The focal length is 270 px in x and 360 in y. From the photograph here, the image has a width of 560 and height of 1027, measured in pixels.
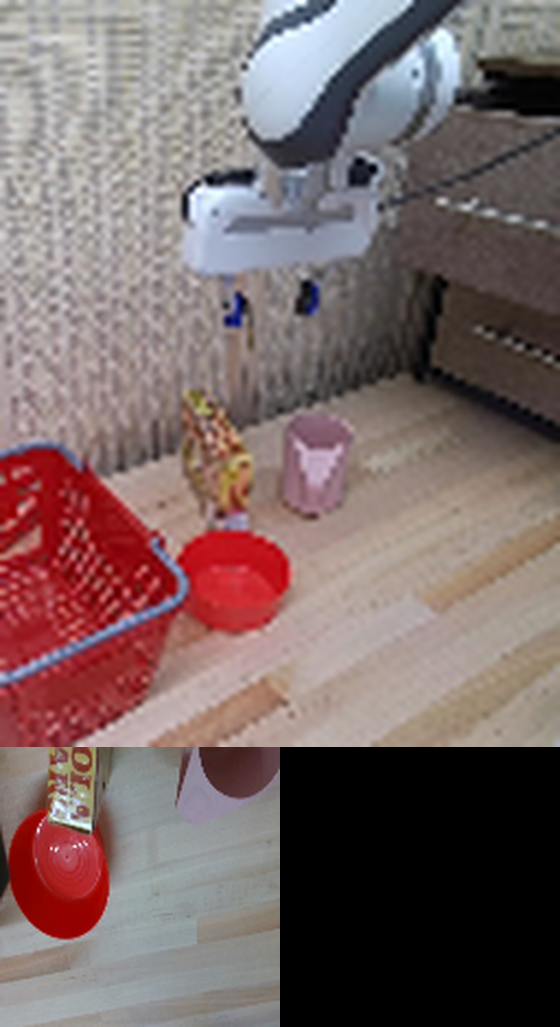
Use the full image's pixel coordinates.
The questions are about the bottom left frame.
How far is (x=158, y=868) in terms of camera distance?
1.137 ft

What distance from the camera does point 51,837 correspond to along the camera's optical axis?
33.2cm

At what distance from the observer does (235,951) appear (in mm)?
386

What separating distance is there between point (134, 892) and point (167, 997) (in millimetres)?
145

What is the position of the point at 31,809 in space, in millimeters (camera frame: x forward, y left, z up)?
(330, 132, 70)

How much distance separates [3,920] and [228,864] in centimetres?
30.4

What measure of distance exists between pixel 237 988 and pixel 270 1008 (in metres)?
0.061

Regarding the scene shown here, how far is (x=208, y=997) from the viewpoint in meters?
0.416

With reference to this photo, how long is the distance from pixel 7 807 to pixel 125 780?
14.6cm

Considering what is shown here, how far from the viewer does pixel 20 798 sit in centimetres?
32.6

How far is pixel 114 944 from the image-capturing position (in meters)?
0.385

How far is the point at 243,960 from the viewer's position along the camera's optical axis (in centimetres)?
39.1

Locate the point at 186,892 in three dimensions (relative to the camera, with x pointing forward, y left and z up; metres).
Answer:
(0.357, -0.062, -0.006)

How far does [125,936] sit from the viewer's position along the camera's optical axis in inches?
14.98
